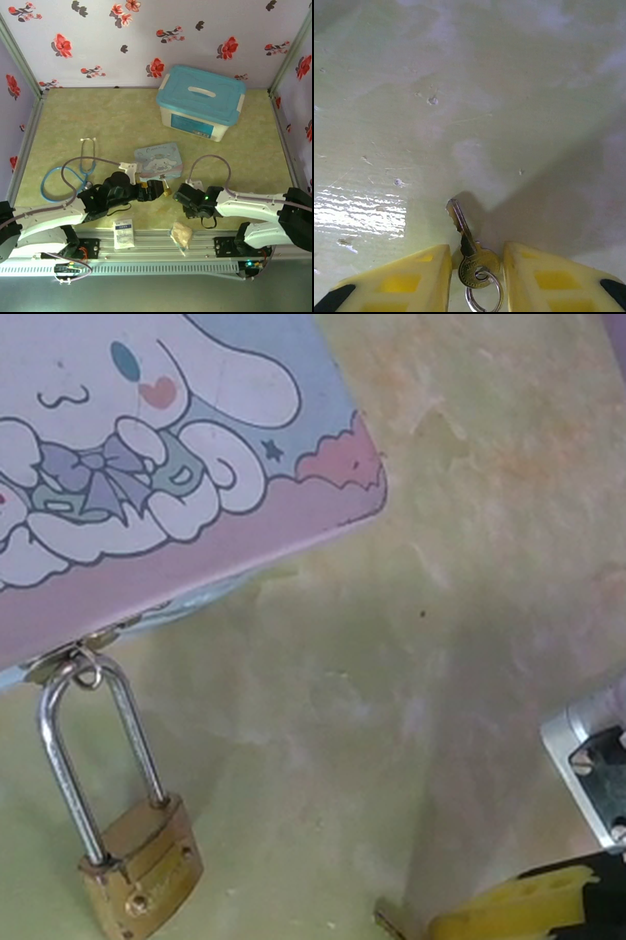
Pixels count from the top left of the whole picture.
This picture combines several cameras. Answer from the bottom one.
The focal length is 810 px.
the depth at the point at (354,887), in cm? The depth is 26 centimetres.
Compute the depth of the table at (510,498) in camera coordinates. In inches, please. Roughly 17 inches.
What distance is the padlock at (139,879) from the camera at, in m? 0.19 metres.
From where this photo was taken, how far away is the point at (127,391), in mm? 160 millimetres or so.
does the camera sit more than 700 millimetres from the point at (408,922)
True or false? False
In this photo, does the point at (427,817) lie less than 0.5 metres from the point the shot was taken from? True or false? True
